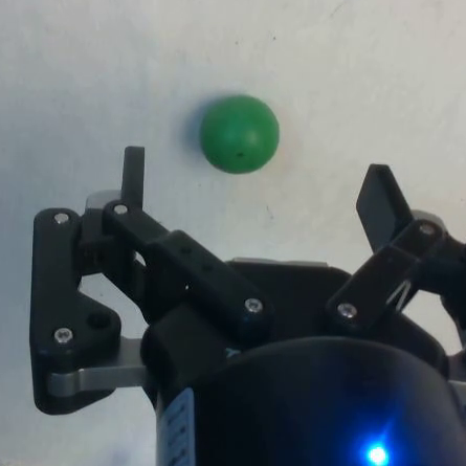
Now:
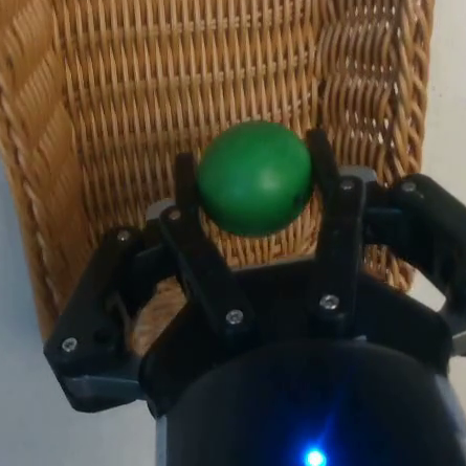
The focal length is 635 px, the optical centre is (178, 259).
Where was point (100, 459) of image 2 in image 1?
[262, 77]
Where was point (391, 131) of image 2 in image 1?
out of view
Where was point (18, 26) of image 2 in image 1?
out of view
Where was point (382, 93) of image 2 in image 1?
out of view
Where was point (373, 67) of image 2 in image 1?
out of view
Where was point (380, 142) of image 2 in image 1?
out of view
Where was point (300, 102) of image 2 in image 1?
out of view
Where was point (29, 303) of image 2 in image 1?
out of view
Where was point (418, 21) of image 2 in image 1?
out of view
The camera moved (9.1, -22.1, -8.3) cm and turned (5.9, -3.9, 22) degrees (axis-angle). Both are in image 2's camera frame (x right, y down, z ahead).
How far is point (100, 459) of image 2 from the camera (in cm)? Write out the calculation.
Same point in image 1: (262, 77)
Lens distortion: small
With the camera's turn undone = (262, 77) rotated by (-5.9, 3.9, -22) degrees = (242, 118)
Disparity in y = 118 - 459 = -341 px
Pixels from centre = 118 - 259 = -141 px
Depth = (focal length * move down - pixels from centre * move ahead) / disparity = (635 * (-22.1) - (-141) * (-8.3)) / (-341) = (-14033.5 - 1170.3) / (-341) = -15203.8 / (-341) = 44.6 cm
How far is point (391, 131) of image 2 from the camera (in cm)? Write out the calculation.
Same point in image 1: out of view, so can't triangulate
Depth ≈ 29.7 cm
